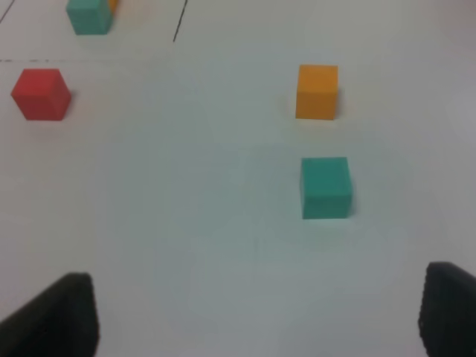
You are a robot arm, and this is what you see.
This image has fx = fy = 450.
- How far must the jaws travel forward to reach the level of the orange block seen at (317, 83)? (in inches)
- Roughly 14.0 inches.
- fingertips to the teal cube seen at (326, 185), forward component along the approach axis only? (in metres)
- Roughly 0.250 metres.
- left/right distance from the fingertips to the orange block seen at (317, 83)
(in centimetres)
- 8.7 centimetres to the right.
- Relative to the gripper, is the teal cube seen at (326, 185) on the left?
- No.
